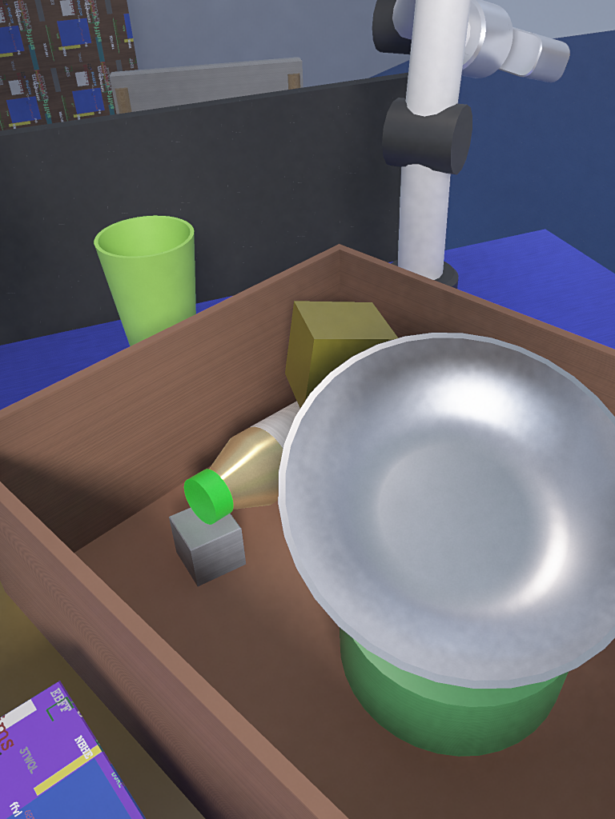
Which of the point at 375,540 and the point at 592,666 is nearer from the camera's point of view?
the point at 375,540

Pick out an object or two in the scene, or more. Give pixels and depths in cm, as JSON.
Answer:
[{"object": "bowl", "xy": [456, 509], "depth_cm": 35.8}]

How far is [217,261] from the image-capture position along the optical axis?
3.342 ft

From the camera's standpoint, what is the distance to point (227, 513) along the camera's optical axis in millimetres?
442

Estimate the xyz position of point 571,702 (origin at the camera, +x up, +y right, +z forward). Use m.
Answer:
(-0.149, 0.134, 0.385)

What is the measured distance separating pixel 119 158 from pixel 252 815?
78.6 centimetres

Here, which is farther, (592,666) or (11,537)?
(592,666)

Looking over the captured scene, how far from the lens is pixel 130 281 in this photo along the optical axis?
1.919 ft

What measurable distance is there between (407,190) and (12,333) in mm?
578

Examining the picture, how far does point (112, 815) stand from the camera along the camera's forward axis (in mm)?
279

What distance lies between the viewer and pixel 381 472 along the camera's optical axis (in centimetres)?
36.5

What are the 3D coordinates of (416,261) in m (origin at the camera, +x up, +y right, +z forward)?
(0.130, 0.096, 0.668)

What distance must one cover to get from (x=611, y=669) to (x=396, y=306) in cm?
26.5

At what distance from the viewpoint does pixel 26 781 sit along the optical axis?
290 mm

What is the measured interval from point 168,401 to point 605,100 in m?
4.423

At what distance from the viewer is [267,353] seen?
21.03 inches

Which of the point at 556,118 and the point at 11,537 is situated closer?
the point at 11,537

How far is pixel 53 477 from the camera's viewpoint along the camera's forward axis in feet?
1.450
